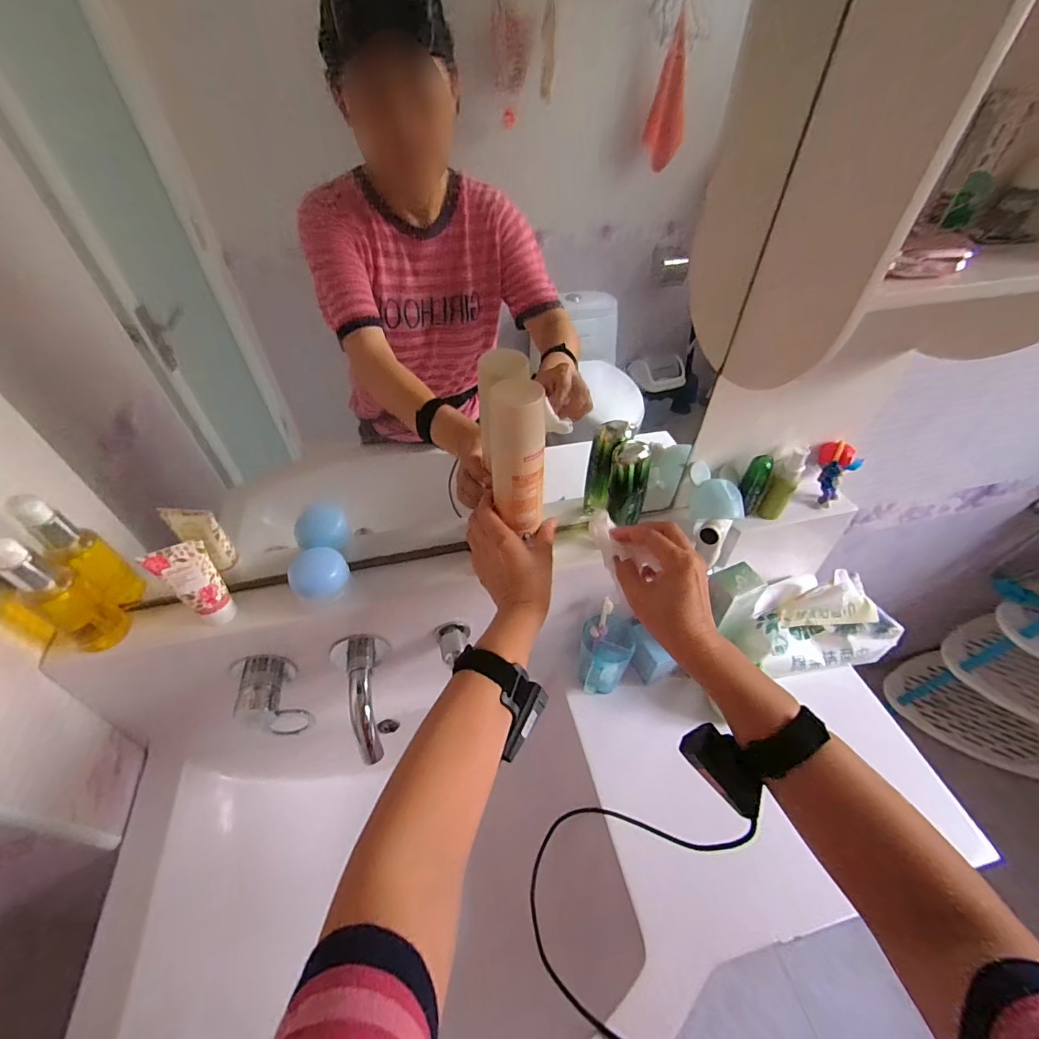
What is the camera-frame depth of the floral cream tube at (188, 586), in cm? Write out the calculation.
Opposite edges: (151, 552), (230, 620)
Physical size parallel to the image plane ≈ 10.3 cm
Apparent size = √((230 − 151)² + (620 − 552)²) = 104 px
Focal length ≈ 450 px
Depth = focal length × physical size / apparent size = 450 × 10.3 / 104 = 44.6 cm
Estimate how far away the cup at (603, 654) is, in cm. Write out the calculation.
Opposite edges: (610, 614), (610, 693)
Physical size parallel to the image plane ≈ 10.8 cm
Apparent size = 693 − 614 = 79 px
Depth = focal length × physical size / apparent size = 450 × 10.8 / 79 = 61.5 cm
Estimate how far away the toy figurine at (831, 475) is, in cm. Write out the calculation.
Opposite edges: (827, 442), (827, 505)
Physical size parallel to the image plane ≈ 8.3 cm
Apparent size = 505 − 442 = 63 px
Depth = focal length × physical size / apparent size = 450 × 8.3 / 63 = 59.3 cm
